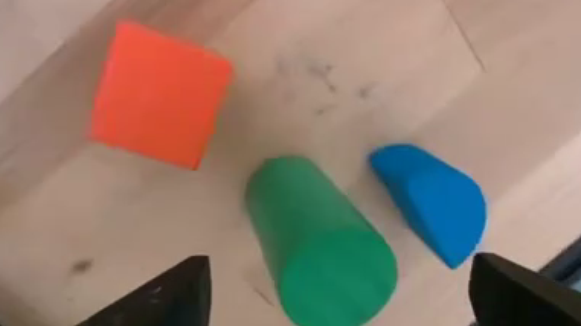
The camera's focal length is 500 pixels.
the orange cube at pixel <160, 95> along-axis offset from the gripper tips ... 0.027 m.
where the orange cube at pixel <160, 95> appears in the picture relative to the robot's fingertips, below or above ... Above.
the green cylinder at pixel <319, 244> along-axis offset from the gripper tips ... 0.011 m.
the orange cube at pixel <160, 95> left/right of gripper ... Left.
